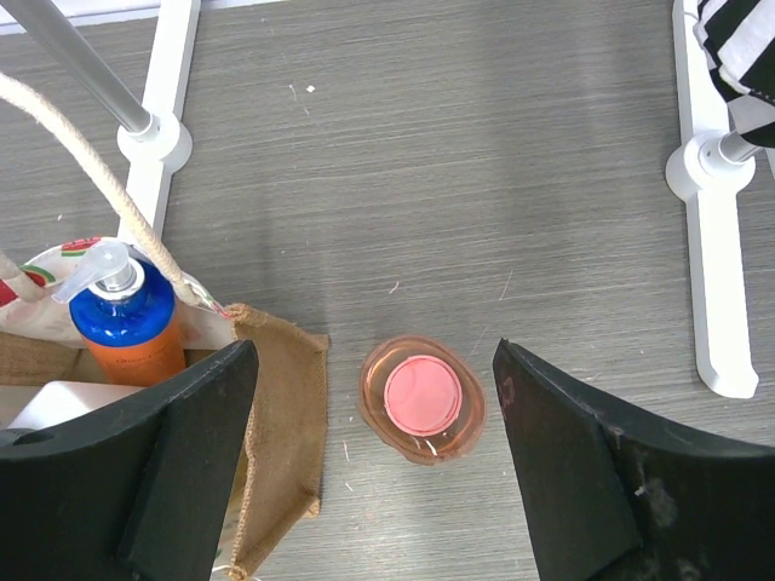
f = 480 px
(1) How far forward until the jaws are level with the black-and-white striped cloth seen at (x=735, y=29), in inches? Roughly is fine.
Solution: 6
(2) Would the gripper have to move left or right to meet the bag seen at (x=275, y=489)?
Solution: left
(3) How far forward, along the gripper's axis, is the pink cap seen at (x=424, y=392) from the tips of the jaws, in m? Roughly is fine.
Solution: 0.02
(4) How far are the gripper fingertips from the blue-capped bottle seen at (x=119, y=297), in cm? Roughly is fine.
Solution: 18
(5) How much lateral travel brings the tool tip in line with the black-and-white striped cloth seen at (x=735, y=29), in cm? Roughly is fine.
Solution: 17 to the right
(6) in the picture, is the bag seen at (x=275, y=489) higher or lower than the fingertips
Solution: lower
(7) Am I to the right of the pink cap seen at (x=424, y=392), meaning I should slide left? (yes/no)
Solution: no
